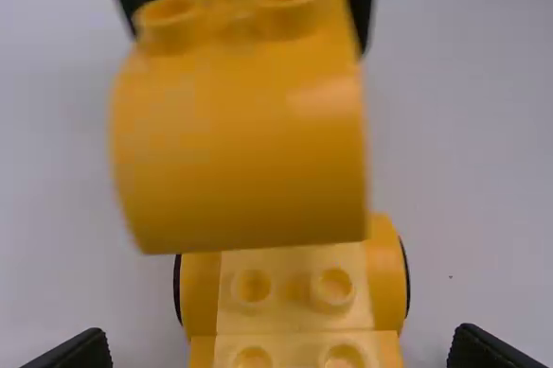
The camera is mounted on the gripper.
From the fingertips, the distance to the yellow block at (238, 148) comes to 2.6 inches.
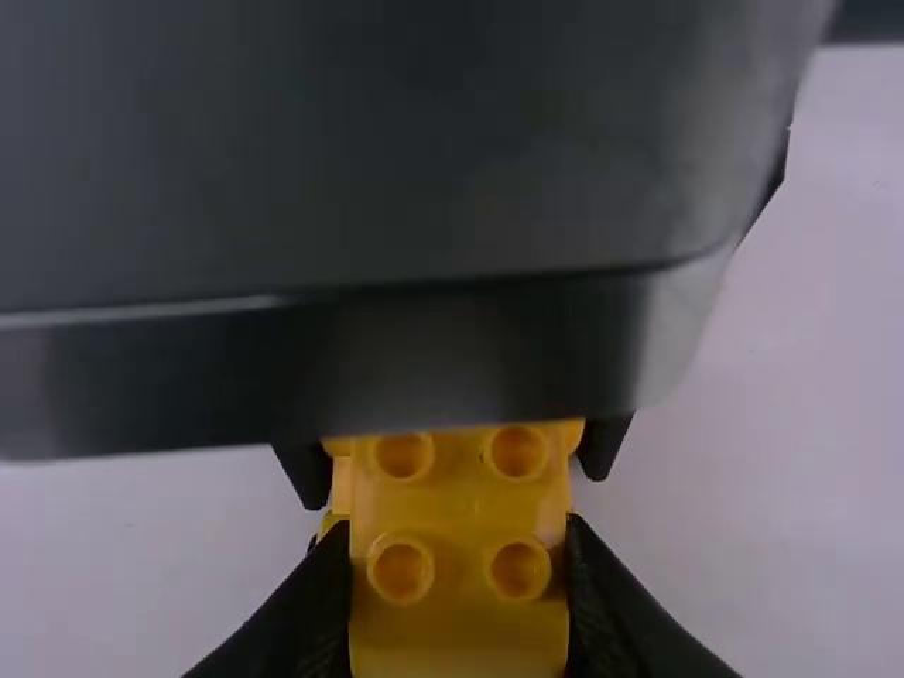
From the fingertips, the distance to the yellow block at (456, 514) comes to 0.5 inches.
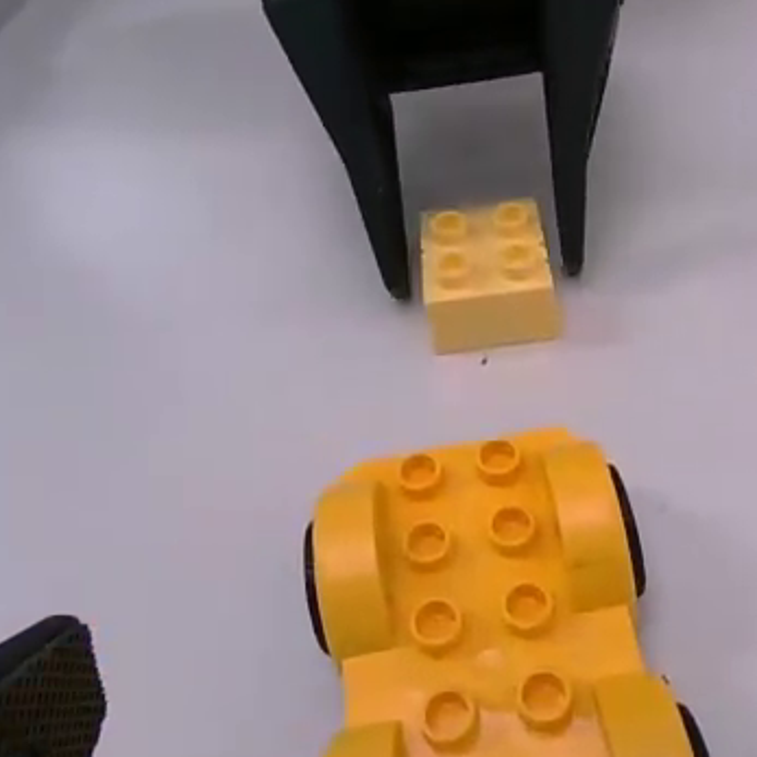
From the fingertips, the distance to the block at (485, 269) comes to 5.1 inches.
